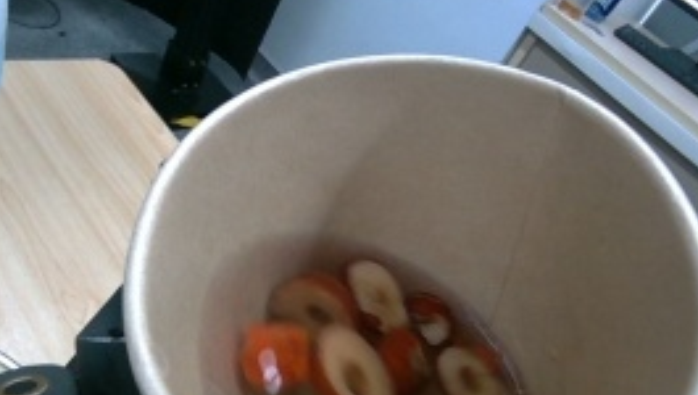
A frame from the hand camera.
the point at (662, 196) range from camera: 0.08 m
the point at (488, 48) distance to camera: 1.44 m
the point at (591, 72) distance to camera: 1.27 m
distance camera to the point at (622, 275): 0.08 m
camera depth of the point at (588, 14): 1.39 m
